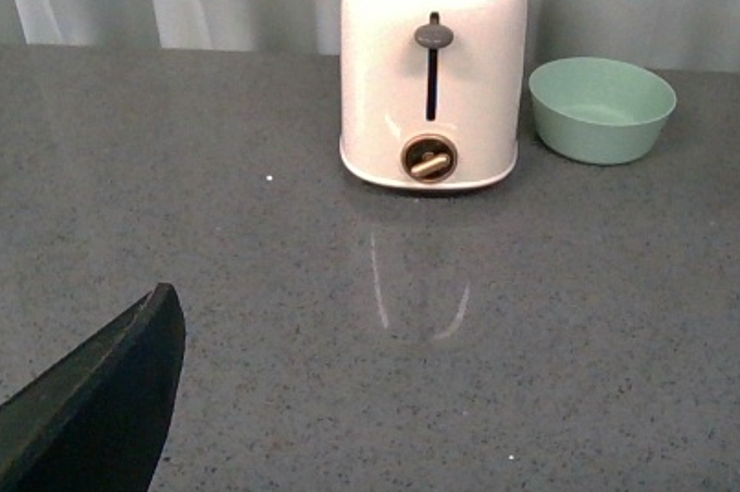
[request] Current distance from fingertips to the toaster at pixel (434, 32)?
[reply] Roughly 14.4in
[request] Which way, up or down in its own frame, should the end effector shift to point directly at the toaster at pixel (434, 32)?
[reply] Down
